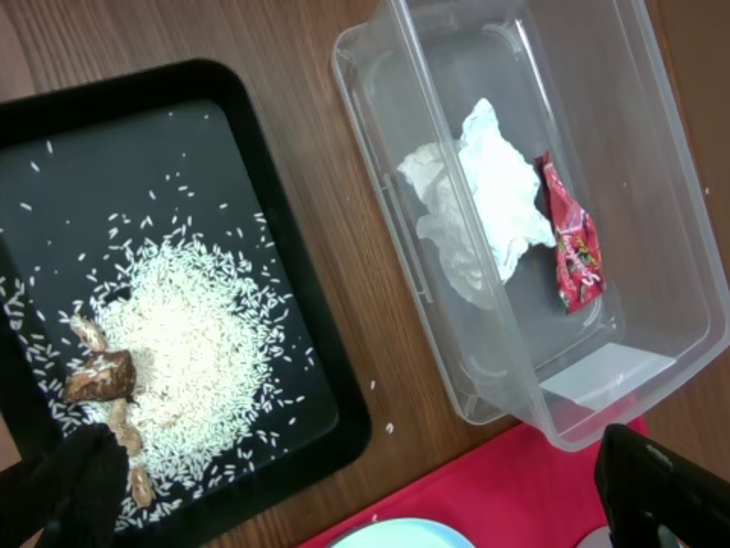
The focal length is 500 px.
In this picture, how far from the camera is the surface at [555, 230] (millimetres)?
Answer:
412 millimetres
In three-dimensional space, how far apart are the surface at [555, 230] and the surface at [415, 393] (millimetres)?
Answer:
178 millimetres
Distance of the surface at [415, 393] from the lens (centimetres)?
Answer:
38.5 centimetres
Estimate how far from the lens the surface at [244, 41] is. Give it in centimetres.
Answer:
34.1 centimetres
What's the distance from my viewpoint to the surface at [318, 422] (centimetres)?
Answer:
35.6 centimetres
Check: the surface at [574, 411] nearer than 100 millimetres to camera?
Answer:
No
